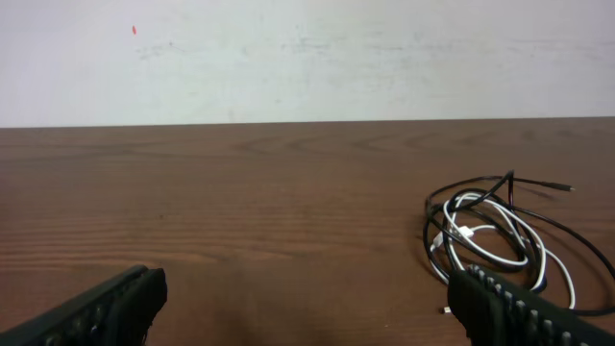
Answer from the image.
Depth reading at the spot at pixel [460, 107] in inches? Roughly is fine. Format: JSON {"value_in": 25}
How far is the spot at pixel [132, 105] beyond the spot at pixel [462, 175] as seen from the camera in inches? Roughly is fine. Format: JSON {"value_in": 4}
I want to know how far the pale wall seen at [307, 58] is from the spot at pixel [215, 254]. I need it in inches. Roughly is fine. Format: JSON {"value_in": 15}
